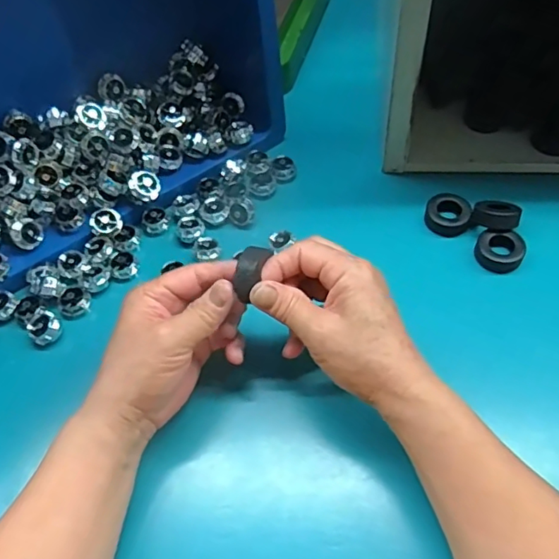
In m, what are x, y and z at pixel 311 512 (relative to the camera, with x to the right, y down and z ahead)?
(0.020, 0.148, 0.350)

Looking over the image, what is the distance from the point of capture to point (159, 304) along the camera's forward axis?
13.80 inches

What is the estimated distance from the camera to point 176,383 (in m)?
0.345

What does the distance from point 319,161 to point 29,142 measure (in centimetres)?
25.9

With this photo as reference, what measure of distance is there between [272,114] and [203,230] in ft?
0.470

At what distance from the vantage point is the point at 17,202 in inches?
18.16

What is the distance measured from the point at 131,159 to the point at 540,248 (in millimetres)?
365

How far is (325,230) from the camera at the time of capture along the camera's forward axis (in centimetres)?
49.8

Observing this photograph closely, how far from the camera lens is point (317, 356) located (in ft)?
1.080

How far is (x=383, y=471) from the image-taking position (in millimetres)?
359

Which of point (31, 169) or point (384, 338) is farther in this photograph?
point (31, 169)

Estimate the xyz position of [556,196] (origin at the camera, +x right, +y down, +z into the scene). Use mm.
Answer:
(255, -76, 506)

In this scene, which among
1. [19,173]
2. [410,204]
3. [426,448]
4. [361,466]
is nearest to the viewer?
[426,448]

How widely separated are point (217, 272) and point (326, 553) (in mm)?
188

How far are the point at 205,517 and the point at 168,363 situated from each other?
0.106 metres

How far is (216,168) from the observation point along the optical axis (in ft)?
1.701

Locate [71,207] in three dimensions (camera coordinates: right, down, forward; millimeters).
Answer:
(-177, -62, 469)

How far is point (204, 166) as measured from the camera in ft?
1.700

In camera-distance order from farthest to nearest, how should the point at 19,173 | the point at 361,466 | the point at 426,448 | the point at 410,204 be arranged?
the point at 410,204
the point at 19,173
the point at 361,466
the point at 426,448

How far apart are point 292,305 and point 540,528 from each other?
177mm

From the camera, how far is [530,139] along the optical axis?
0.539 metres

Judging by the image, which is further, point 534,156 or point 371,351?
point 534,156

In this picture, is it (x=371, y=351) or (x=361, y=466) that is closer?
(x=371, y=351)
